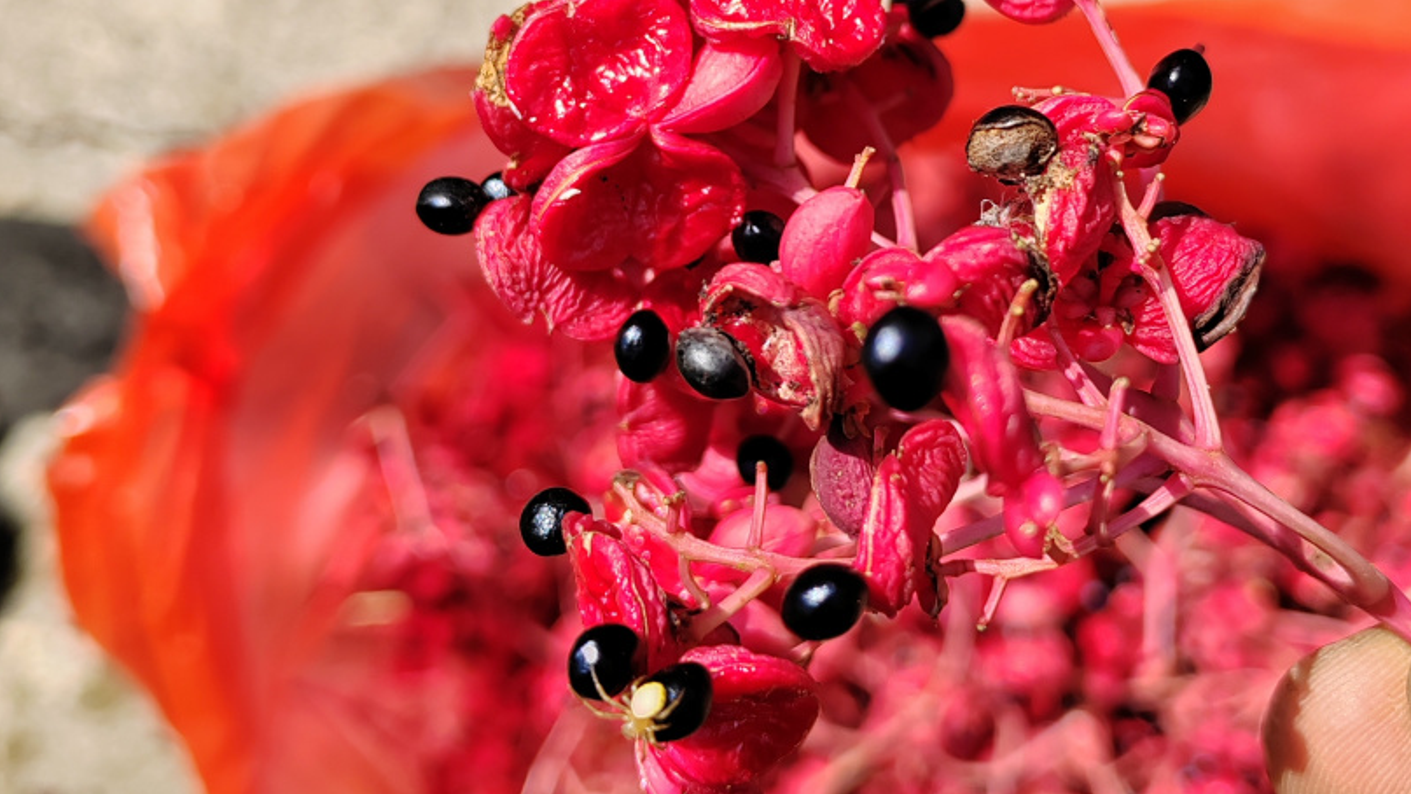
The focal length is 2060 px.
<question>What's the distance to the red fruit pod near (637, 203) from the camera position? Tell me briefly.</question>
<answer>Somewhere near 15.6cm.</answer>
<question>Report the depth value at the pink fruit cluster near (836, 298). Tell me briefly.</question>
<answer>14.6cm from the camera.</answer>
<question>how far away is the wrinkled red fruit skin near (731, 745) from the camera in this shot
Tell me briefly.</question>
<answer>Estimated at 15.0cm.</answer>
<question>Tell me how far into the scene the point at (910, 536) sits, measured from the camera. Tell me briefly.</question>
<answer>Looks like 14.1cm.</answer>
